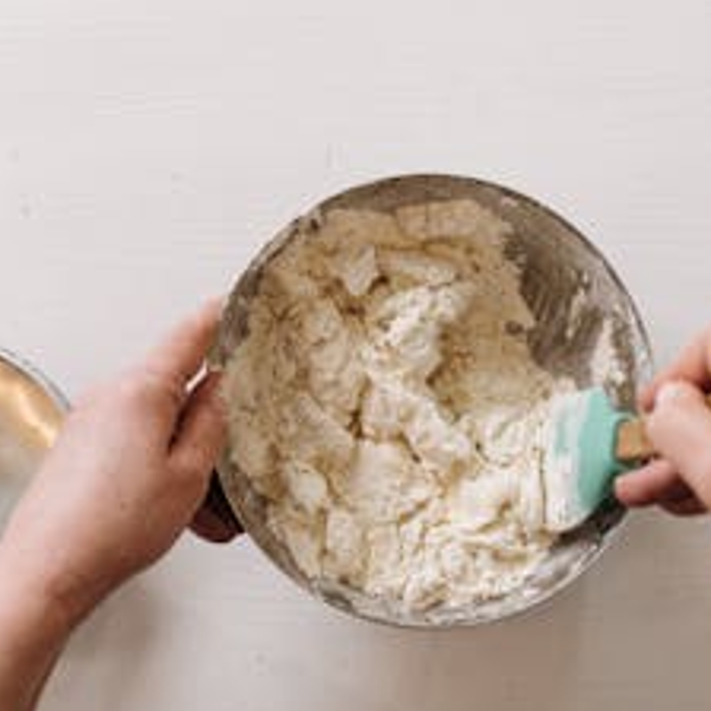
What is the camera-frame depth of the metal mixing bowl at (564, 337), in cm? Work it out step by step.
Opposite edges: (428, 173), (428, 627)
Actual size parallel to the image plane ≈ 26.5 cm
Apparent size = 627 - 173 = 454 px
Focal length ≈ 1270 px
Distance from the camera = focal length × actual size / apparent size = 1270 × 26.5 / 454 = 74.1 cm
